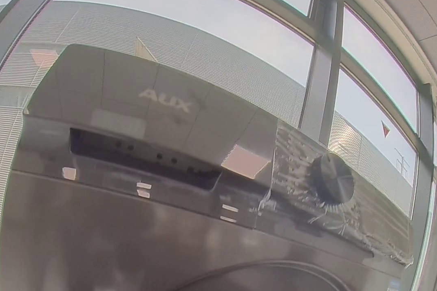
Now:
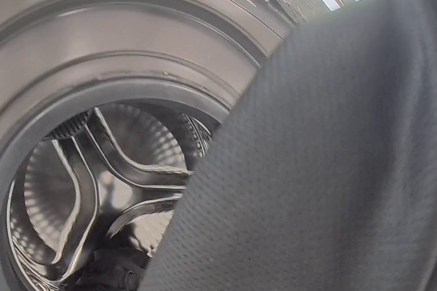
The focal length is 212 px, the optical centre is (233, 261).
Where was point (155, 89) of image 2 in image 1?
out of view
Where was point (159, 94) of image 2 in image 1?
out of view
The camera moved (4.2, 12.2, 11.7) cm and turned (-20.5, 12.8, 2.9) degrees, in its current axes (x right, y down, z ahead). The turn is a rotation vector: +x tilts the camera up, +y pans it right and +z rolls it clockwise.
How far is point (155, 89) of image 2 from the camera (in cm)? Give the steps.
Match in image 1: out of view, so can't triangulate
Depth by eye ≈ 12.6 cm
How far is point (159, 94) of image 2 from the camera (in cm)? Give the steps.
Match in image 1: out of view, so can't triangulate
Depth by eye ≈ 13.1 cm
